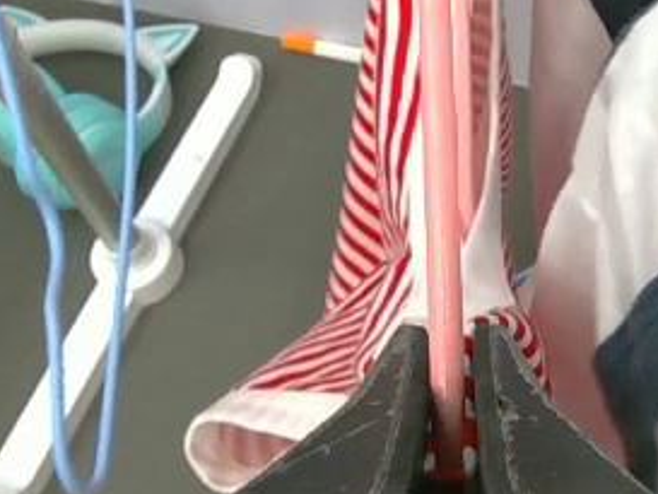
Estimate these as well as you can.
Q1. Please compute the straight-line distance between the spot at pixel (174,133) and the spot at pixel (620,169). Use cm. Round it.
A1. Just about 64cm.

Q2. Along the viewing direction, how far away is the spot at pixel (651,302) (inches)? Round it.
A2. That's 5in.

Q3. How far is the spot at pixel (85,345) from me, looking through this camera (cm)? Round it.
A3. 66cm from the camera.

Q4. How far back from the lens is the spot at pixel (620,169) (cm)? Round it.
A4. That's 14cm.

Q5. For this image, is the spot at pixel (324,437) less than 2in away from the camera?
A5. no

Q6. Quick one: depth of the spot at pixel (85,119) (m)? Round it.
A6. Somewhere near 0.69m.

